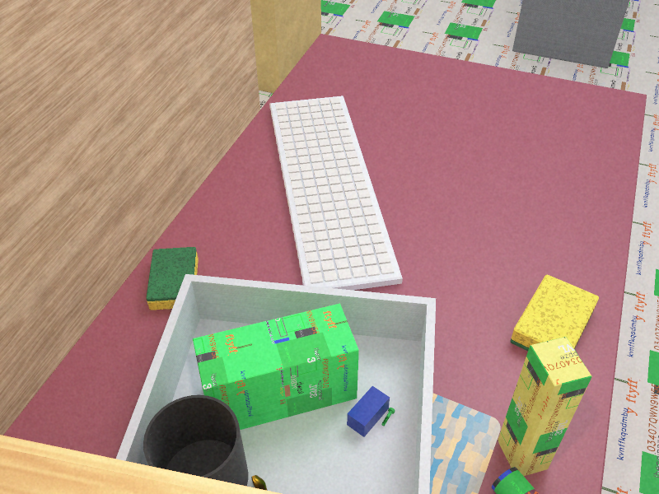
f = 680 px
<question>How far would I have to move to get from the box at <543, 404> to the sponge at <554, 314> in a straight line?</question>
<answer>23.8 centimeters.</answer>
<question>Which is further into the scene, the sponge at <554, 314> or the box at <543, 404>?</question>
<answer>The sponge.</answer>
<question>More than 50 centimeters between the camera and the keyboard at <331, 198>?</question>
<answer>Yes.</answer>
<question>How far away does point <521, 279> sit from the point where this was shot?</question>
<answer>91.5 centimeters.</answer>
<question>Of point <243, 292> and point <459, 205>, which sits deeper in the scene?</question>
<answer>Point <459, 205>.</answer>
